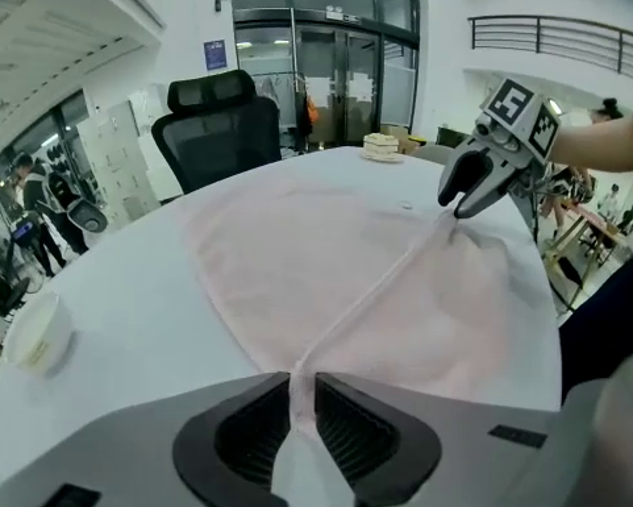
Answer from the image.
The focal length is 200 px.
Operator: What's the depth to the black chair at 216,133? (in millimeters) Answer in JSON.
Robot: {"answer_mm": 692}
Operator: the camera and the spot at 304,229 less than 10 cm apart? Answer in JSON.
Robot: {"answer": false}
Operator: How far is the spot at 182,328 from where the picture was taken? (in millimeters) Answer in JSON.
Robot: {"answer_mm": 150}
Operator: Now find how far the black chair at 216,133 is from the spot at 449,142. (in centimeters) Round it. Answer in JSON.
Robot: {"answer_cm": 437}
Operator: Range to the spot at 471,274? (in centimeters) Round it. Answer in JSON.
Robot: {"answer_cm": 21}
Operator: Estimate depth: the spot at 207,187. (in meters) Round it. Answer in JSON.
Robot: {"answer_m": 0.43}
